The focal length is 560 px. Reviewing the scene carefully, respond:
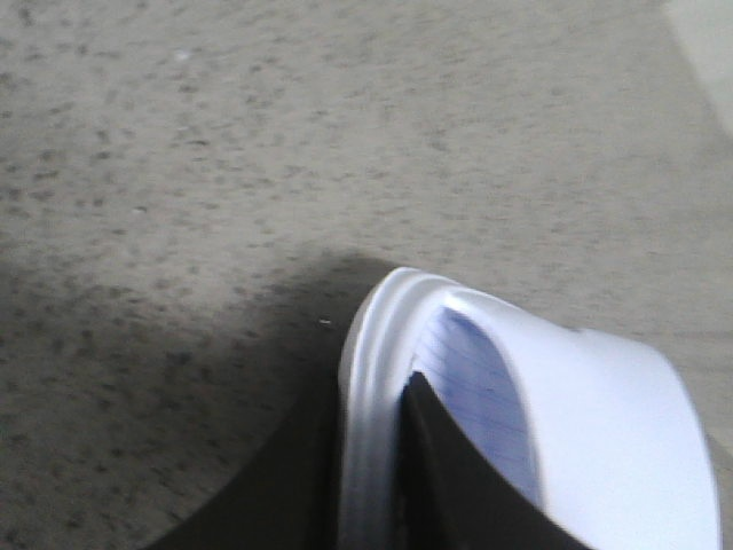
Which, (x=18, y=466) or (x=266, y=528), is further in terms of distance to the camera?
(x=18, y=466)

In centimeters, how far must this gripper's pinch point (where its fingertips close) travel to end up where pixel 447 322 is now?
3.6

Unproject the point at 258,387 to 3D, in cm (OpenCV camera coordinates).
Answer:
(-2.8, 3.5, 14.5)

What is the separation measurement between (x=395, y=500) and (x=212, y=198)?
85 millimetres

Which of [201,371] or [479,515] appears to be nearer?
[479,515]

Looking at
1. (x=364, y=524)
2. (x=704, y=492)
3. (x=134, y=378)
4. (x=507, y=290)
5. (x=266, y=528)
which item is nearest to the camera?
(x=266, y=528)

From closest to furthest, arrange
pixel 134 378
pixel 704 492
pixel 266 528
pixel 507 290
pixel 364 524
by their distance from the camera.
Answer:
pixel 266 528 < pixel 364 524 < pixel 134 378 < pixel 704 492 < pixel 507 290

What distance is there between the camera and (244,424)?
0.141m

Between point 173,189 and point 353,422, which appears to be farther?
point 173,189

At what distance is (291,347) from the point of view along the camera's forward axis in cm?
15.3

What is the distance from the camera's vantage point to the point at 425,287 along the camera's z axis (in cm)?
13.3

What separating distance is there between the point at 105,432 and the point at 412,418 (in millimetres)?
69

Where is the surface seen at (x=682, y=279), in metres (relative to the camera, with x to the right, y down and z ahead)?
(0.198, 0.017, 0.358)

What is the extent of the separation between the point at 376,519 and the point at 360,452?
0.011m

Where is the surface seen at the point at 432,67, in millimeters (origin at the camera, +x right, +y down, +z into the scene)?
(24, -68, 209)

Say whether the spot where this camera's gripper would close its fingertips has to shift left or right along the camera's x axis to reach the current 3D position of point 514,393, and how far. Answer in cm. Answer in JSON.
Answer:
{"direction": "right", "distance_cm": 3.6}

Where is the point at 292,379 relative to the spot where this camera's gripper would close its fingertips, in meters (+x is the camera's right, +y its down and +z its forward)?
(-0.020, 0.001, 0.036)

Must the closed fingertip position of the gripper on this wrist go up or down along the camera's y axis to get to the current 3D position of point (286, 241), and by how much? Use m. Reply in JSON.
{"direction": "up", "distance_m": 0.036}

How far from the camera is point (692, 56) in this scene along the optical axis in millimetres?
417

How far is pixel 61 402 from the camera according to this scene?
0.376ft

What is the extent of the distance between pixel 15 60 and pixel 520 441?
0.137 m

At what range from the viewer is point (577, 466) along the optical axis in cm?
13.3

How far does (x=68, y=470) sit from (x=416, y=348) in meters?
0.074

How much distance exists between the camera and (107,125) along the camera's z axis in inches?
4.99

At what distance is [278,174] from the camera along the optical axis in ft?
0.514

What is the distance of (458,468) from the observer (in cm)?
7.9

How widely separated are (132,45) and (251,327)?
7.3 centimetres
